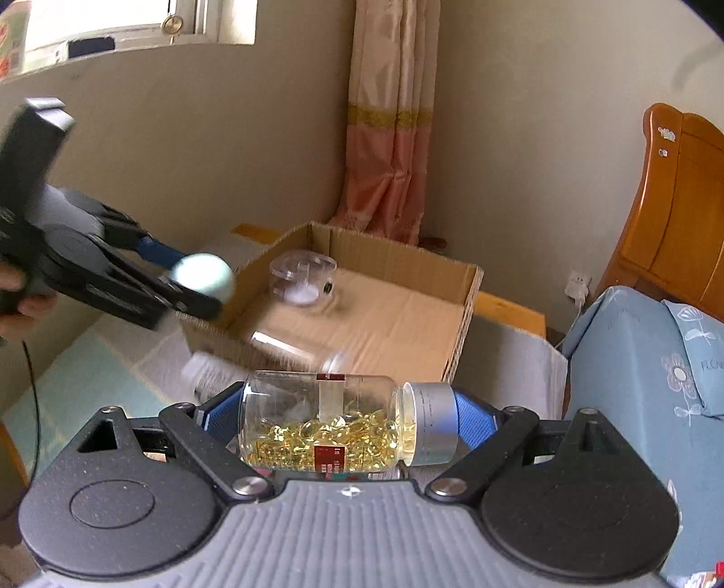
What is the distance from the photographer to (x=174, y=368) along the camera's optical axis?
33.6cm

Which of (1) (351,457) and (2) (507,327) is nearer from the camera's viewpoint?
(1) (351,457)

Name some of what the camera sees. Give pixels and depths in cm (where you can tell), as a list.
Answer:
- clear capsule bottle [326,423]
- box [398,316]: 41.1 cm

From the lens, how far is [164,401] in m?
0.302

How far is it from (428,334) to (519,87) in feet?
3.118

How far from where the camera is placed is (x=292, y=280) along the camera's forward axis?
0.392 m

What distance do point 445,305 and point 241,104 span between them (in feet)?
1.711

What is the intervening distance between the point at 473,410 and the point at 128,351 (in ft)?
1.282

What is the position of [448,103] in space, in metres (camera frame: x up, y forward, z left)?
(0.690, 0.935, -0.328)

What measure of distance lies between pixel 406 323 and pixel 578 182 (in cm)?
93.0

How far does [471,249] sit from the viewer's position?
1.192 metres

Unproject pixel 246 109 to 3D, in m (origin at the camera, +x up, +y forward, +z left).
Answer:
(0.394, 0.554, 0.201)

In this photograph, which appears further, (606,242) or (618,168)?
(606,242)

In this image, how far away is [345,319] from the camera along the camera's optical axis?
0.401 meters

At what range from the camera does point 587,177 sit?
834mm

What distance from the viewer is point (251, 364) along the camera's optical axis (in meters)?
0.278

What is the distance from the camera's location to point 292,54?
0.577m

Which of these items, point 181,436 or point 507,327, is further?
point 507,327
